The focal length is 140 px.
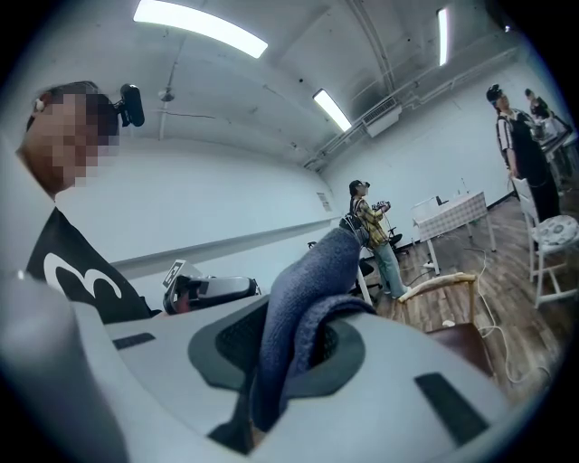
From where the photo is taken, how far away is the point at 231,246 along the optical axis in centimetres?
157.3

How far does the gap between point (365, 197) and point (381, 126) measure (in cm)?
178.0

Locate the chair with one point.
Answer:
[461, 340]

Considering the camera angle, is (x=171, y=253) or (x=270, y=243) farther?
(x=270, y=243)

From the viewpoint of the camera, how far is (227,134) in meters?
1.823

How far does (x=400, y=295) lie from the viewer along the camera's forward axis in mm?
1275

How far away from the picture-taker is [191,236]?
1206 millimetres

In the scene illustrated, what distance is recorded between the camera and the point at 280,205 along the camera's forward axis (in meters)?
2.206

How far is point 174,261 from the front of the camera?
110.1 centimetres

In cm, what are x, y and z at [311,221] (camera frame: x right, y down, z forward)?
(56.3, -19.9, 263.8)

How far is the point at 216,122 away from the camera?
1.565 meters

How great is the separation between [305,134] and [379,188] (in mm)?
2188

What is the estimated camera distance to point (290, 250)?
216.4 cm

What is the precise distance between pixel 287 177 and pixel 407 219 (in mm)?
2943

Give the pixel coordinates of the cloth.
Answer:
(308, 280)

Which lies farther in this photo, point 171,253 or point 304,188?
point 304,188

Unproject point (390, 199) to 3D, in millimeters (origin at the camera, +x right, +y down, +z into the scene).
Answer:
(2589, -769, 2756)

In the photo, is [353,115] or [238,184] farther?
[353,115]

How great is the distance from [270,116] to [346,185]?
2596mm
